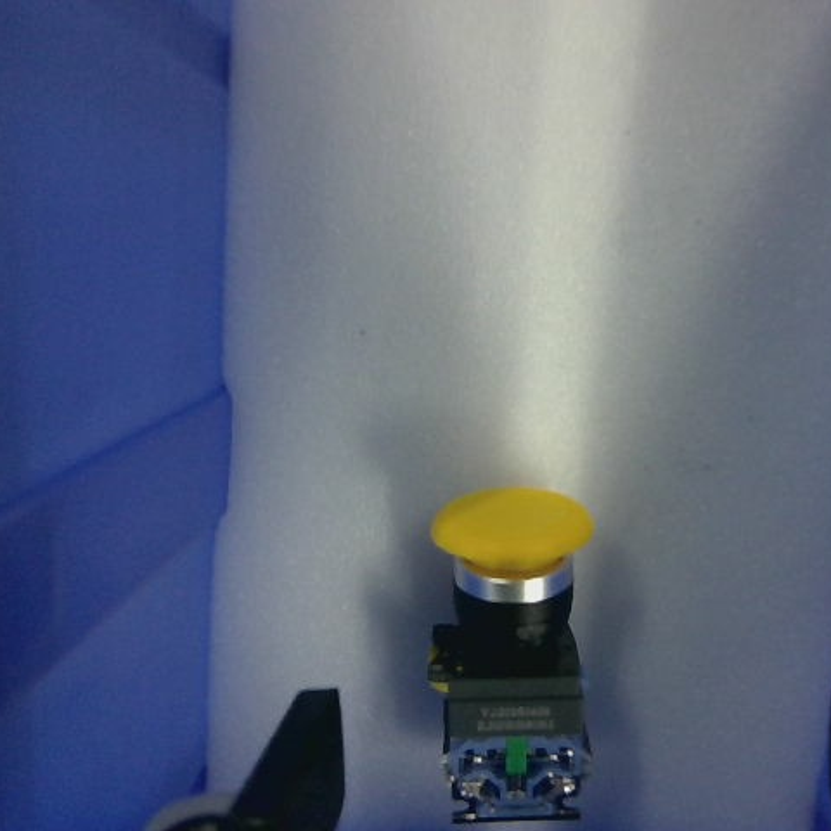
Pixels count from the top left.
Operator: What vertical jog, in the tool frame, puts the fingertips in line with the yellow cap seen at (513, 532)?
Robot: For the arm to point straight at the yellow cap seen at (513, 532), its up/down shift in the end effector's frame is 1.1 in up.
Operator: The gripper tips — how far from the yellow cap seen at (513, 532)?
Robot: About 1.8 in from the yellow cap seen at (513, 532).
